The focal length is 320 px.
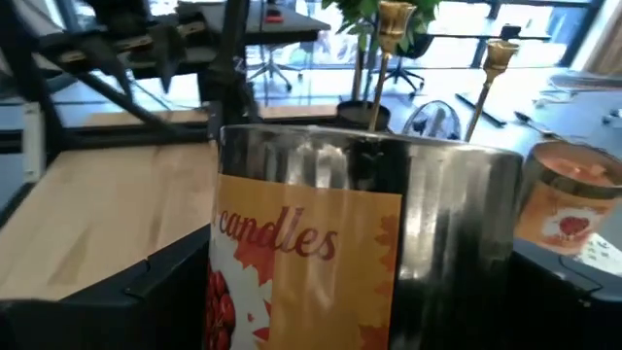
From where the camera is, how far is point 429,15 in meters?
0.50

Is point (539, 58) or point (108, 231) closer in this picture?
point (108, 231)

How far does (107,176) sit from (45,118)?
0.552ft

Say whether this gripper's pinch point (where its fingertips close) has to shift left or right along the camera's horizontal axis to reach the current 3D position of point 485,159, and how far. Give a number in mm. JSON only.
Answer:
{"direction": "right", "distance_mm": 23}

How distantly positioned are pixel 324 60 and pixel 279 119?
9.603 ft

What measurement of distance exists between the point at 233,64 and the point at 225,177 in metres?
0.63

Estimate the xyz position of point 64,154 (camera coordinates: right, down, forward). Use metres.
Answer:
(-0.526, -0.042, 0.646)

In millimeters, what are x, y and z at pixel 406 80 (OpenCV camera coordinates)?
(978, -1030, 3422)

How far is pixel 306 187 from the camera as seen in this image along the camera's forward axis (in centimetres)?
5.9

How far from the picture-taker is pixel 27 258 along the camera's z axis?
438mm

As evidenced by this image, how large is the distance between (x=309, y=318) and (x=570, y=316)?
0.168ft

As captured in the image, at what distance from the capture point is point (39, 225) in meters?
0.49

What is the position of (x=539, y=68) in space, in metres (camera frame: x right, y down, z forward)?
(3.078, -1.465, 4.293)

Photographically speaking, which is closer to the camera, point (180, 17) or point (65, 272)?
point (180, 17)

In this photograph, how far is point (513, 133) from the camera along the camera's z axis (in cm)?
273.2

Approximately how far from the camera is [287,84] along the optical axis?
3324mm

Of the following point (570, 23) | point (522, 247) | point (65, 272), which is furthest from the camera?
point (570, 23)

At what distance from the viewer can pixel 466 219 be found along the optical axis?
0.200 feet

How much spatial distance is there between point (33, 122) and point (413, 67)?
360.1 centimetres

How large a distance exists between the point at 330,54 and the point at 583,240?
3463 millimetres

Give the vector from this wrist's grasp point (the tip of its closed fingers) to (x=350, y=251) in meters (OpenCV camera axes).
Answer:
(-0.004, -0.004, -0.051)

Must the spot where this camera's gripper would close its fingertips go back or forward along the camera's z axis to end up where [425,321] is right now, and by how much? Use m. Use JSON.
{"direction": "back", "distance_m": 0.049}

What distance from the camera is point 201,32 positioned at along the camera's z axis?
1.328 feet

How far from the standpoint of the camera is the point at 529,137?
8.822 feet

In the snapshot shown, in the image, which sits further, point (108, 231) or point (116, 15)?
point (108, 231)

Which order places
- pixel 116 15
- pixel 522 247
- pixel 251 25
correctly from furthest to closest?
pixel 251 25 > pixel 116 15 > pixel 522 247

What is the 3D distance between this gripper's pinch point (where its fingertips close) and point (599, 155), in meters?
0.30
